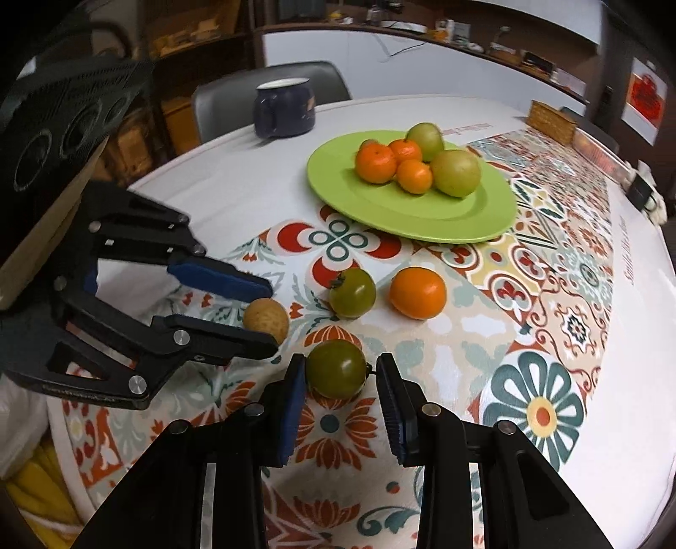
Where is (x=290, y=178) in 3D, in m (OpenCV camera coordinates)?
(-0.056, -0.123, 0.261)

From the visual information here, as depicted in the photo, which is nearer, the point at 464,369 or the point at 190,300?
the point at 464,369

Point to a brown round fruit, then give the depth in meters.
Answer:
(267,319), 0.126 meters

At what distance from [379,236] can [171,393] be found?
7.48 inches

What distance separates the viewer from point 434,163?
0.702 ft

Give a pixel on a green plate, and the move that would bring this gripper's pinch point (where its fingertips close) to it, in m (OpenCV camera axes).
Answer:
(380, 210), offset (0.030, -0.101, 0.073)

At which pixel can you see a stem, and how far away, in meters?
(338, 280), 0.151 meters

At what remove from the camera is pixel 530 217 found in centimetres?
23.3

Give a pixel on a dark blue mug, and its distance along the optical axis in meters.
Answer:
(284, 109), 0.292 meters

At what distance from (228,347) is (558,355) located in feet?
0.71

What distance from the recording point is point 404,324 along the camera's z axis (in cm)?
15.9

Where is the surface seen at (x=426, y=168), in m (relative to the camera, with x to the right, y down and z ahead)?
(0.077, -0.112, 0.212)

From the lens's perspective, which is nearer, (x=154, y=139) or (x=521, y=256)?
(x=521, y=256)

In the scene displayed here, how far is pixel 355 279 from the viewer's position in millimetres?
148

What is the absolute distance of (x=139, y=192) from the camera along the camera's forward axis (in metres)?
0.28

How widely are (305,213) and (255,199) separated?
0.06 meters

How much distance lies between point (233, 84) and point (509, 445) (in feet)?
2.01

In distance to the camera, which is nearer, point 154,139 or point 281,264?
point 281,264

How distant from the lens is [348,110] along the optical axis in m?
0.43

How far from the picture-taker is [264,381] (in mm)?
137

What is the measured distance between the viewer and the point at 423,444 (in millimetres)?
68
